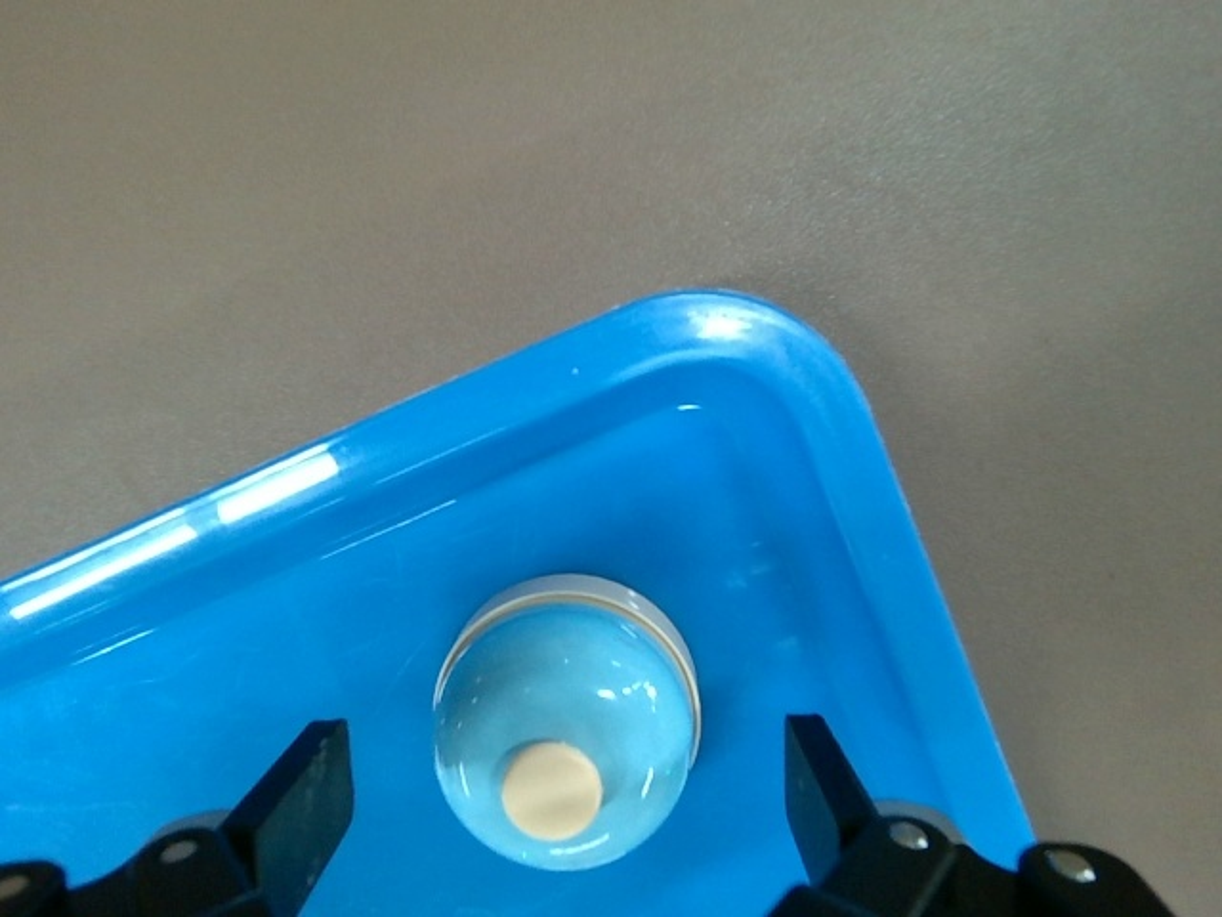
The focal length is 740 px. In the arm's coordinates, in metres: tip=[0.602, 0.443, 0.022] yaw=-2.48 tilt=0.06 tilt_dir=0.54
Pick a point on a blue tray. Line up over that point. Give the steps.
Blue tray: at (575, 383)
Spot straight below the gripper: (567, 730)
Offset right in the picture ≈ 0.005 m
Offset up in the picture ≈ 0.078 m
Picture right, in the arm's axes = (cos(yaw), sin(yaw)) = (cos(-2.48), sin(-2.48)) = (-0.789, -0.614)
Picture up, in the arm's axes = (-sin(yaw), cos(yaw)) = (0.614, -0.789)
Move = offset right · picture right + offset up · picture up = 0.005 · (-0.789, -0.614) + 0.078 · (0.614, -0.789) = (0.044, -0.065) m
New position = tip + move = (0.602, 0.443) + (0.044, -0.065) = (0.646, 0.378) m
Distance to move = √(0.044² + (-0.065)²) = 0.078 m
Lined up to begin with (within 0.02 m)? 0.078 ≥ 0.02, so no
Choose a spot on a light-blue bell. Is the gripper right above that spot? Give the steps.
Light-blue bell: at (568, 717)
Spot straight below the gripper: (567, 730)
Offset right in the picture ≈ 0.002 m
Offset up in the picture ≈ 0.011 m
Picture right, in the arm's axes = (cos(yaw), sin(yaw)) = (cos(-2.48), sin(-2.48)) = (-0.789, -0.614)
Picture up, in the arm's axes = (-sin(yaw), cos(yaw)) = (0.614, -0.789)
Move = offset right · picture right + offset up · picture up = 0.002 · (-0.789, -0.614) + 0.011 · (0.614, -0.789) = (0.005, -0.010) m
New position = tip + move = (0.602, 0.443) + (0.005, -0.010) = (0.607, 0.433) m
Distance to move = √(0.005² + (-0.010)²) = 0.011 m
Lined up (within 0.02 m)? 0.011 < 0.02, so yes
